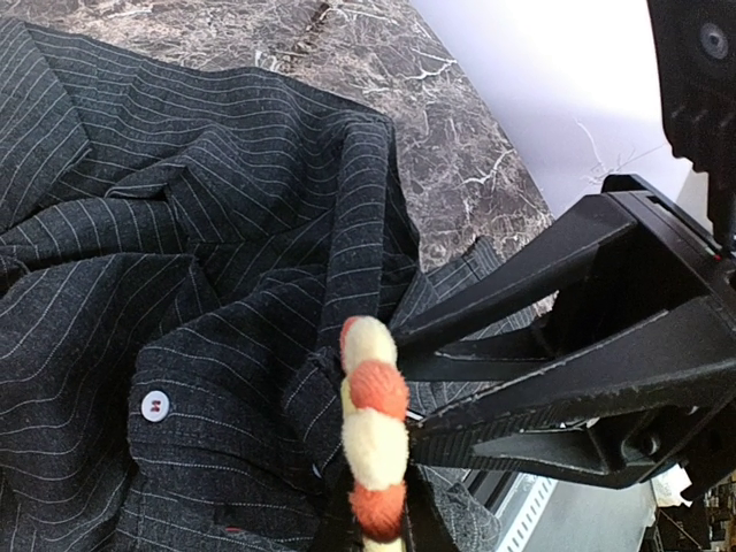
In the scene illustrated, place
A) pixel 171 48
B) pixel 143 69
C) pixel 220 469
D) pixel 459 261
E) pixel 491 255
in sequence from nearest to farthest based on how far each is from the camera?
pixel 220 469, pixel 143 69, pixel 171 48, pixel 459 261, pixel 491 255

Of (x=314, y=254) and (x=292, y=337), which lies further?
(x=314, y=254)

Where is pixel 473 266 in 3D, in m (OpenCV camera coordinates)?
(0.113, -0.008, 0.389)

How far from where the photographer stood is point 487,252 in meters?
0.416

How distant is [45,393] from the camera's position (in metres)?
0.103

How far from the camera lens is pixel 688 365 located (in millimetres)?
60

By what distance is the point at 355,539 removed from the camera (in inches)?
2.47

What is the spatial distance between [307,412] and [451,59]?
0.604 m

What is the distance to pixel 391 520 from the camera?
0.066 metres

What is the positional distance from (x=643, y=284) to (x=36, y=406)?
20.3 centimetres

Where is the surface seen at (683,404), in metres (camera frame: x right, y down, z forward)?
(0.070, 0.028, 0.063)

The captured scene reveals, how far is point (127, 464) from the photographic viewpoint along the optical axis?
144 millimetres

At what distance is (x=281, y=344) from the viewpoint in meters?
0.183

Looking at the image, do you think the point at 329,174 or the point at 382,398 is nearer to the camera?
the point at 382,398

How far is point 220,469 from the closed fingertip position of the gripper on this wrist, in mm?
57

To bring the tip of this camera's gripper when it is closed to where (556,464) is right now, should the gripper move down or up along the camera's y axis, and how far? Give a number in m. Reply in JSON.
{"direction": "up", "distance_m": 0.017}

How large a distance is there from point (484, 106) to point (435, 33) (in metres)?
0.171

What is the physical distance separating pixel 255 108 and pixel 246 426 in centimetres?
22.0

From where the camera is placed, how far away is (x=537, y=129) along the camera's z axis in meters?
0.584

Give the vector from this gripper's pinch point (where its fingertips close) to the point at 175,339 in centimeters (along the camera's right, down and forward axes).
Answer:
(-7.8, -2.8, 5.4)

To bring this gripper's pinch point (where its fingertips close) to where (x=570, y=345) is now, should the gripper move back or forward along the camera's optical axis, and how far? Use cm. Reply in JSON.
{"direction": "forward", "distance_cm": 2.5}

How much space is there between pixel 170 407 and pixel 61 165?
0.162 metres

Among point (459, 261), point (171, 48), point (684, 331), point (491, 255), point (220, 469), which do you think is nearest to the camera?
point (684, 331)

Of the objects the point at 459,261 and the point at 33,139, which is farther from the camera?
the point at 459,261

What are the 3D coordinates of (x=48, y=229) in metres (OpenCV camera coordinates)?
(-0.159, -0.023, 0.157)

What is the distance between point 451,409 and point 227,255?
178mm

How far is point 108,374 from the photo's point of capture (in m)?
0.143
